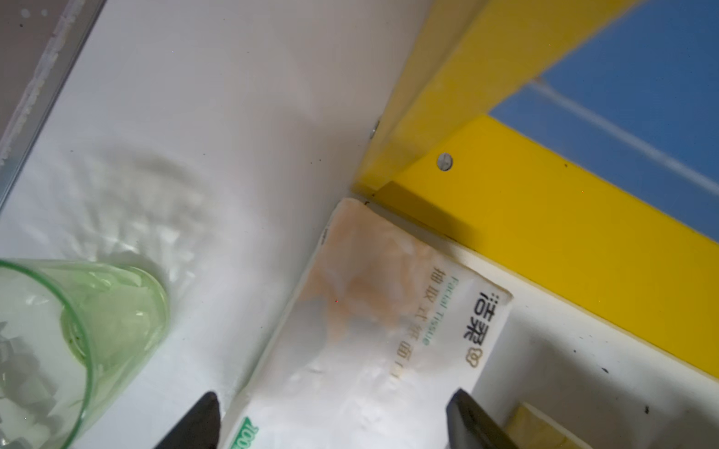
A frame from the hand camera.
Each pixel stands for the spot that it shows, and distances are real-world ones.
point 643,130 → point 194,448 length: 0.109 m
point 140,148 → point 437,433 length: 0.206 m
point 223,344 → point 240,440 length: 0.061 m
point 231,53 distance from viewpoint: 0.180 m
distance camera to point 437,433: 0.133 m
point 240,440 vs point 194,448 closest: point 194,448
